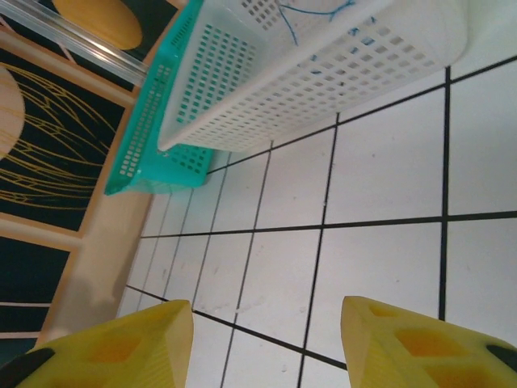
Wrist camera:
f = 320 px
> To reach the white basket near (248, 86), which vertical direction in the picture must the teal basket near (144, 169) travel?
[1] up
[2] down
1
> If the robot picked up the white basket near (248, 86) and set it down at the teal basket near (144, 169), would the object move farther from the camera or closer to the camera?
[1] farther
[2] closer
1
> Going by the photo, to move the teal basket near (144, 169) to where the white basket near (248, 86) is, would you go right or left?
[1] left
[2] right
2
